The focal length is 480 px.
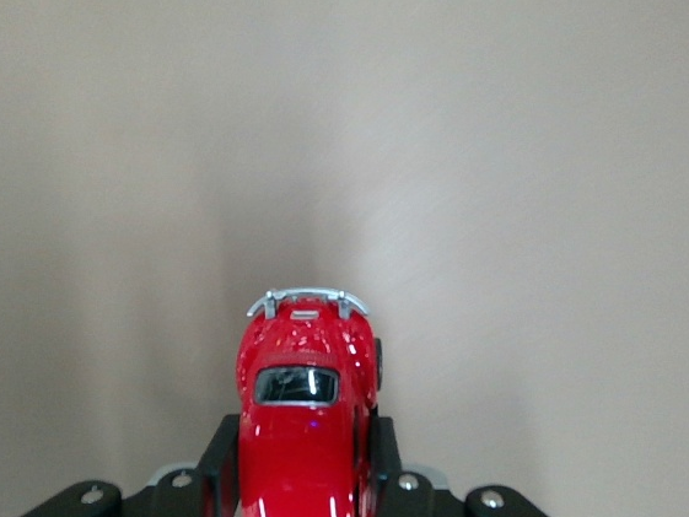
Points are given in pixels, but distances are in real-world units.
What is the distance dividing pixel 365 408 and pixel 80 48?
0.228 metres

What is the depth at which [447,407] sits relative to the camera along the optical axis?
9.86 inches

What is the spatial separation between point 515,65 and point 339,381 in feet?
0.648

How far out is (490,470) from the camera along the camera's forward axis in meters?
0.252

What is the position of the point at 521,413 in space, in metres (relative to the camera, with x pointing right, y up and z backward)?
(0.095, -0.083, -0.252)

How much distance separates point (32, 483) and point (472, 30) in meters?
0.330

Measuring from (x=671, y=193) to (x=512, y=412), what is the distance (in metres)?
0.143

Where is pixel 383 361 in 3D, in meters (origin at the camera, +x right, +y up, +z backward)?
(0.021, -0.054, -0.248)

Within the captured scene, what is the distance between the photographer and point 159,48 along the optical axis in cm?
24.2

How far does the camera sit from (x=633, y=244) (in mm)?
251

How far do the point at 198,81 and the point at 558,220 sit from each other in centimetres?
19.9

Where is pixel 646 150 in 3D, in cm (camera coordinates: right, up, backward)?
(15.9, 5.7, -25.0)

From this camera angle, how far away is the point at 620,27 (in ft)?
0.814

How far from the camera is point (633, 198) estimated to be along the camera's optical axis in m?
0.250

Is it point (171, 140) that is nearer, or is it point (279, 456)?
point (279, 456)

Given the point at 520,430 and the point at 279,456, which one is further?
the point at 520,430

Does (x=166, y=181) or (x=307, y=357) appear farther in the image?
(x=166, y=181)

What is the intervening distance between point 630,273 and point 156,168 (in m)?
0.254

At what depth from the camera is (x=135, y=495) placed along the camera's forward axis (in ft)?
0.380

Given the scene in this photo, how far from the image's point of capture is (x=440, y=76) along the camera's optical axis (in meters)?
0.246

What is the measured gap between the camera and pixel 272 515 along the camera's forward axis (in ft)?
0.416
